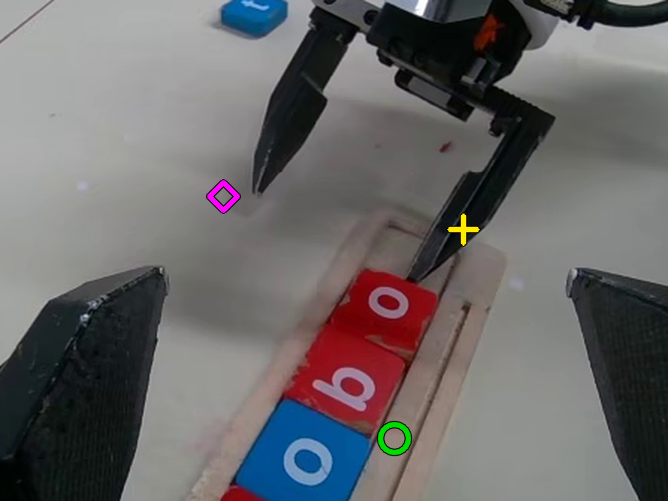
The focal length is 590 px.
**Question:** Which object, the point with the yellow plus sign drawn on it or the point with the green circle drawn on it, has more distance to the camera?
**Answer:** the point with the yellow plus sign drawn on it

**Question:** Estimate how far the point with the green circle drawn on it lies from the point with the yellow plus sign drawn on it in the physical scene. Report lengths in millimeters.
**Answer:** 79 mm

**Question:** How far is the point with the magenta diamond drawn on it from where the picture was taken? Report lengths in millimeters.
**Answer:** 251 mm

